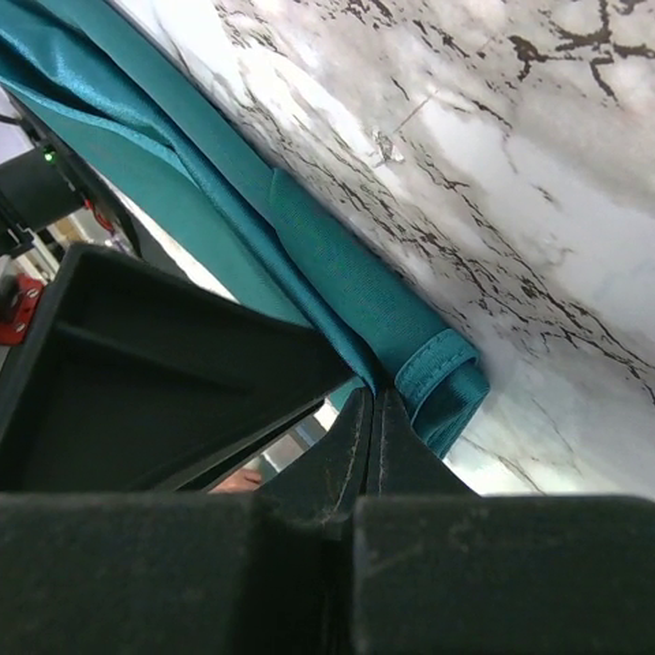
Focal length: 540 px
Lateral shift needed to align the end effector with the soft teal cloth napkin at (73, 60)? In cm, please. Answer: 10.3cm left
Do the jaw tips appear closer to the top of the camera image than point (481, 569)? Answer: yes
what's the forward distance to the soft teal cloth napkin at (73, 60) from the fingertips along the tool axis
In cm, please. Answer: 10.4cm
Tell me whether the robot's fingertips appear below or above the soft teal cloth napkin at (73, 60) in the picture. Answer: below
